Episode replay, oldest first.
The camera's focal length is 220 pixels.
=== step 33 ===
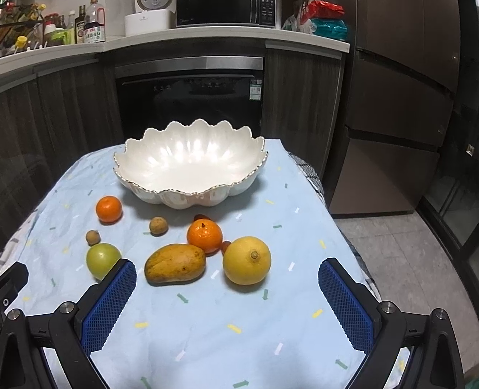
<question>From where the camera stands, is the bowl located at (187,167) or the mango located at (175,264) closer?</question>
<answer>The mango.</answer>
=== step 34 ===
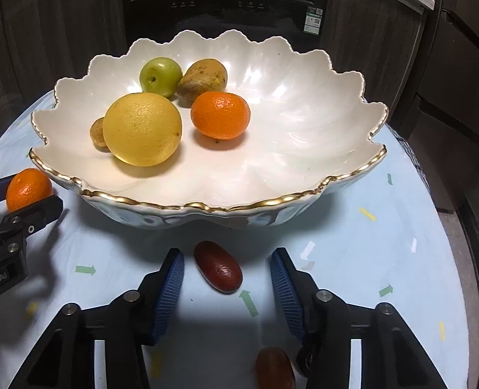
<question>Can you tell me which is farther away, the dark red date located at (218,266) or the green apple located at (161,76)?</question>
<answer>I'd go with the green apple.</answer>
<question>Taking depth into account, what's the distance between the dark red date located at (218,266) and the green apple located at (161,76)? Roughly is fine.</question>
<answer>I get 0.20m.</answer>
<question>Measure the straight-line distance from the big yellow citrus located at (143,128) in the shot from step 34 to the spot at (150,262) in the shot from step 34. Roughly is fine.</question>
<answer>They're about 0.08m apart.</answer>
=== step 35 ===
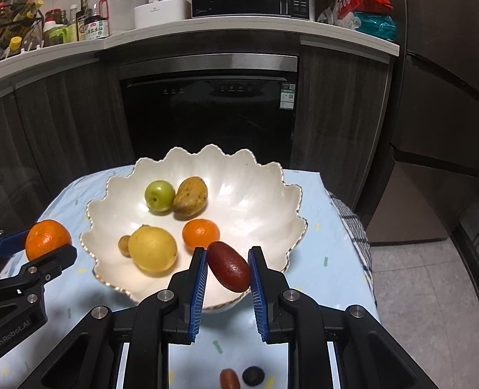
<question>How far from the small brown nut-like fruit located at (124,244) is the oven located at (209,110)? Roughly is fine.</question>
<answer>Around 0.55m.</answer>
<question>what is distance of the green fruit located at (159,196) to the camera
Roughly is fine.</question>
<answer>0.31m, roughly.</answer>
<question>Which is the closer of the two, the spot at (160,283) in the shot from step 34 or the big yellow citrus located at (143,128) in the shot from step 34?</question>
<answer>The spot at (160,283) in the shot from step 34 is in front.</answer>
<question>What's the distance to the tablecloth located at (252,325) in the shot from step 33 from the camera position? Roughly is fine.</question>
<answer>About 0.20m.</answer>
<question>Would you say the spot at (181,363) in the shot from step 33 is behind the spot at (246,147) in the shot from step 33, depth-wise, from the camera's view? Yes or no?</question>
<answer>no</answer>
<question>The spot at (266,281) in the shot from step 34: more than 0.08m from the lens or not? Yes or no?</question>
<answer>yes</answer>
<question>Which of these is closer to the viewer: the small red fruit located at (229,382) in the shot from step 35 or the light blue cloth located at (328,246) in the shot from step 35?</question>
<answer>The small red fruit, it seems.</answer>
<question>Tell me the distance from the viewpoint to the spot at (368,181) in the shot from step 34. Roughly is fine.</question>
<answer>0.17m.</answer>
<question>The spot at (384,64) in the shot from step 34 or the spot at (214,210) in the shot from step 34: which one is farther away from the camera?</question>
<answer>I'd go with the spot at (384,64) in the shot from step 34.</answer>
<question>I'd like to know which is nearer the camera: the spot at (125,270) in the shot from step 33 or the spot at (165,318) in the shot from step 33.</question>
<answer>It looks like the spot at (125,270) in the shot from step 33 is nearer.</answer>
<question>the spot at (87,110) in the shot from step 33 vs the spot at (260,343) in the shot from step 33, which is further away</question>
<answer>the spot at (87,110) in the shot from step 33</answer>
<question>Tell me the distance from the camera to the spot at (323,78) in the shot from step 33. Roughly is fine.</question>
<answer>The camera is 0.76m from the spot at (323,78) in the shot from step 33.</answer>
